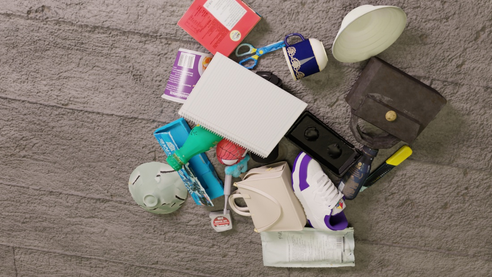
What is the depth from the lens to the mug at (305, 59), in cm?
96.7
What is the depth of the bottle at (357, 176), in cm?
107.8
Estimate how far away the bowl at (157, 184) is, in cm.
114.2
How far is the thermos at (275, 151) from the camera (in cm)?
102.4
